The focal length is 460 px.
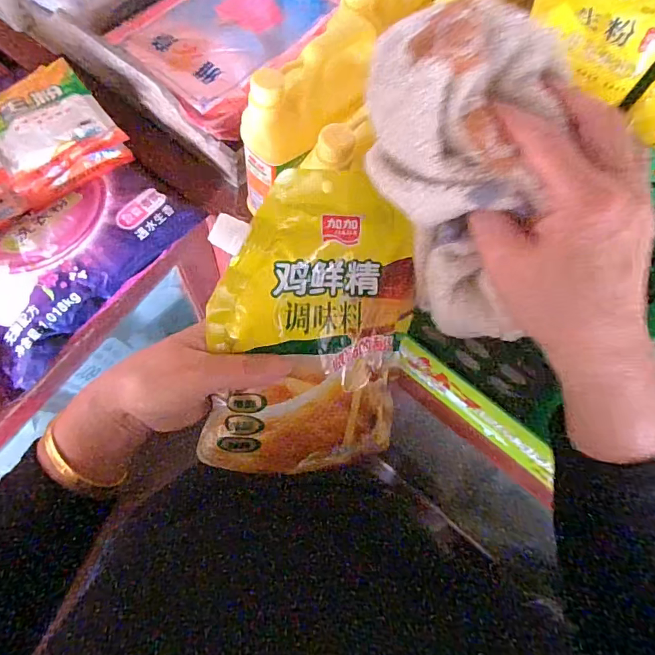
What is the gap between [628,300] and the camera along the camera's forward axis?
252mm

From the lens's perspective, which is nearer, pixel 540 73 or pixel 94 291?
pixel 540 73

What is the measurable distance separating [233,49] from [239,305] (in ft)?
1.44

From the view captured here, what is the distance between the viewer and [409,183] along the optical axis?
26.0cm

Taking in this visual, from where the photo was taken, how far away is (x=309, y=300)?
29.5 cm

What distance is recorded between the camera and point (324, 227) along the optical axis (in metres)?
0.29

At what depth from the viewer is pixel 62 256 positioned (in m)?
0.46

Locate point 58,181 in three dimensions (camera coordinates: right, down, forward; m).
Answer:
(-0.311, -0.169, 0.485)

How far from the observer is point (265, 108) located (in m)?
0.38

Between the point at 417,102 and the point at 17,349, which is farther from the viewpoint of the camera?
the point at 17,349

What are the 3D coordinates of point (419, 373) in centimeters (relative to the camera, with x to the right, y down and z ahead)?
(9.4, 4.6, 51.3)

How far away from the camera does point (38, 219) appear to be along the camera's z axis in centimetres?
47.3

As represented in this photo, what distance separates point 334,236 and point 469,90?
0.356 feet

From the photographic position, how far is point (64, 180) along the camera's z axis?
0.49 meters

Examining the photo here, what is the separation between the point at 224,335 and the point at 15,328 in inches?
11.90

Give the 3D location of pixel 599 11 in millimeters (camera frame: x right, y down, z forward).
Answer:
(218, -259, 383)

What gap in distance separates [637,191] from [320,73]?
27.1 centimetres

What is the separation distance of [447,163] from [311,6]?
48.0cm

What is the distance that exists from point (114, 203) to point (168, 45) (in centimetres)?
23.1

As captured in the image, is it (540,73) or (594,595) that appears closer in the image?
(540,73)

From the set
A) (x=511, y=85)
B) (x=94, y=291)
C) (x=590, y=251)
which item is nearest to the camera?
(x=590, y=251)

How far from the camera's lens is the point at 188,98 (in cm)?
50.9

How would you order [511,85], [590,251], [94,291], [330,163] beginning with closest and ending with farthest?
[590,251]
[511,85]
[330,163]
[94,291]
